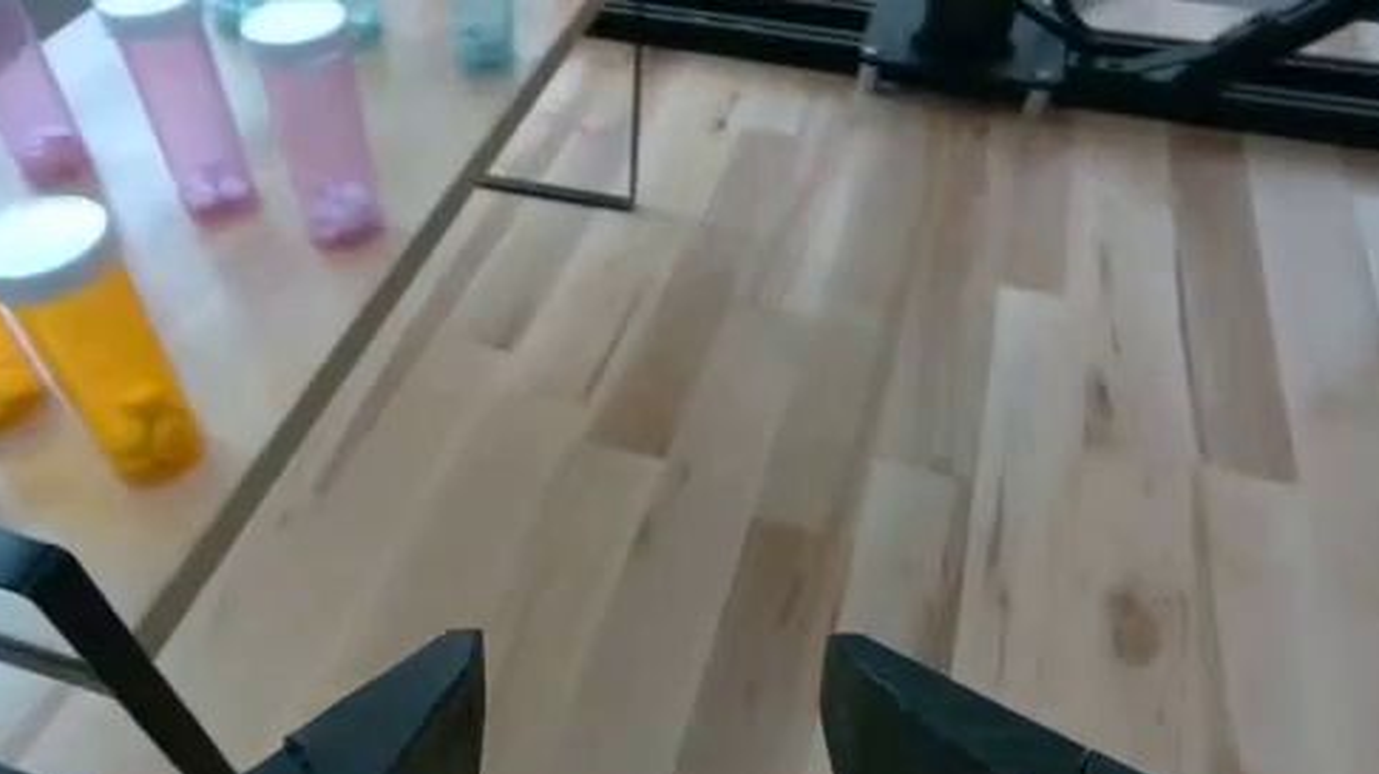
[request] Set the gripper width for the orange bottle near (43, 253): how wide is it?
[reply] About 0.023 m
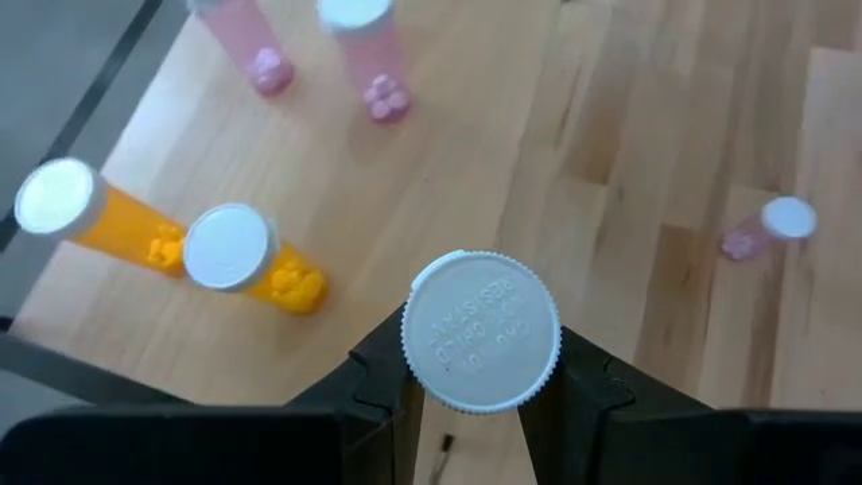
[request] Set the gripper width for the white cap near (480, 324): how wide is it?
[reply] About 0.026 m
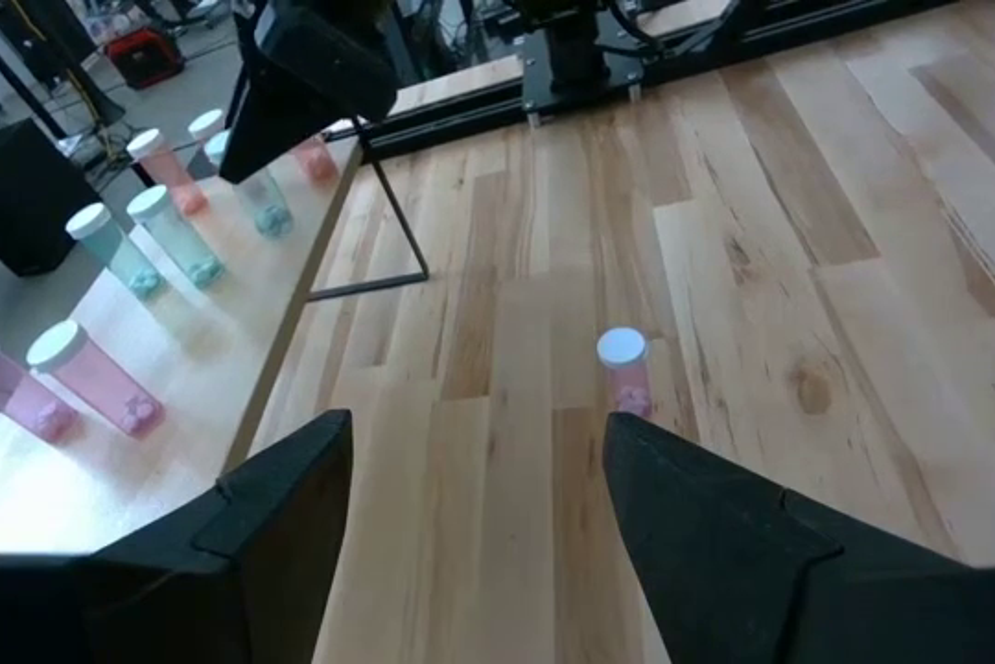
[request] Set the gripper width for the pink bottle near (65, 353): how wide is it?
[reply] About 0.023 m
